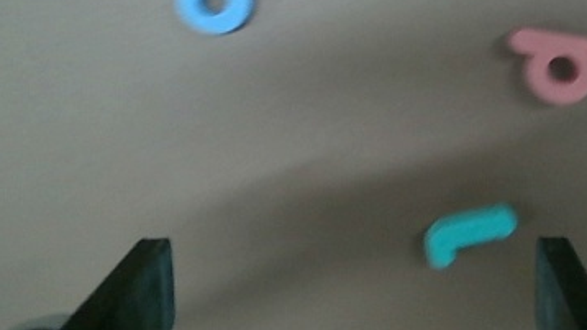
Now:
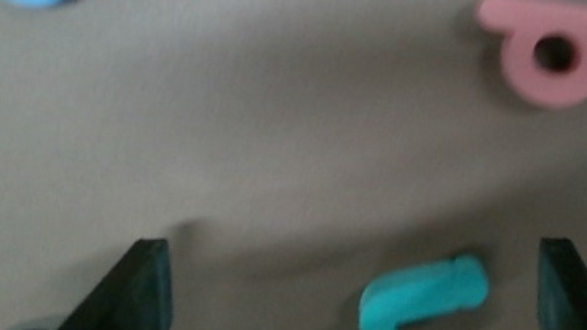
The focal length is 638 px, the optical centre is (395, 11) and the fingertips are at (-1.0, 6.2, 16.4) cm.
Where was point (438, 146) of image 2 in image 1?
[481, 130]
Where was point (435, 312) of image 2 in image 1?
[480, 239]
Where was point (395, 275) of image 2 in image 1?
[452, 216]
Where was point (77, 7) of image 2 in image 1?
[243, 33]
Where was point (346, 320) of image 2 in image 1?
[418, 246]
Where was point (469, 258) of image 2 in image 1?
[503, 204]
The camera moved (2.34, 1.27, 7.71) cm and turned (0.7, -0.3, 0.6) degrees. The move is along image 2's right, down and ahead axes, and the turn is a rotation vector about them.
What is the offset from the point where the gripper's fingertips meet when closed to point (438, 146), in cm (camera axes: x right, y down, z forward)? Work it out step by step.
In image 1: (481, 130)
Lens distortion: small
With the camera's turn undone = (481, 130) rotated by (-0.7, 0.3, -0.6) degrees = (486, 137)
Parallax in x = 486 - 438 = 48 px
Pixels from centre = 486 - 395 = 91 px
Depth = (focal length × move right - pixels from centre × move ahead) / parallax = (638 × 2.34 - 91 × 7.71) / 48 = (1492.92 - 701.61) / 48 = 791.31 / 48 = 16.5 cm
Right of the camera = (x - centre x) × depth / focal length = (438 - 395) × 16.5 / 638 = 1.1 cm
Down from the camera = (y - centre y) × depth / focal length = (146 - 11) × 16.5 / 638 = 3.5 cm
From the fingertips = (right, down, depth) - fingertips = (1.1, 3.5, 16.5) - (-1.0, 6.2, 16.4) = (2.1, -2.7, 0.1) cm
Is that point where the fingertips would close? no
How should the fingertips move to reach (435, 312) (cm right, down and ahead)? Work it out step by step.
In image 1: (480, 239)
Lens distortion: small
With the camera's turn undone = (480, 239) rotated by (-0.7, 0.3, -0.6) degrees = (486, 247)
Parallax in y = 247 - 312 = -65 px
Pixels from centre = 247 - 11 = 236 px
Depth = (focal length × move down - pixels from centre × move ahead) / parallax = (638 × 1.27 - 236 × 7.71) / (-65) = (810.26 - 1819.56) / (-65) = -1009.3 / (-65) = 15.5 cm
Right of the camera = (x - centre x) × depth / focal length = (435 - 395) × 15.5 / 638 = 1.0 cm
Down from the camera = (y - centre y) × depth / focal length = (312 - 11) × 15.5 / 638 = 7.3 cm
From the fingertips = (right, down, depth) - fingertips = (1.0, 7.3, 15.5) - (-1.0, 6.2, 16.4) = (2.0, 1.1, -0.9) cm
Is that point where the fingertips would close? maybe
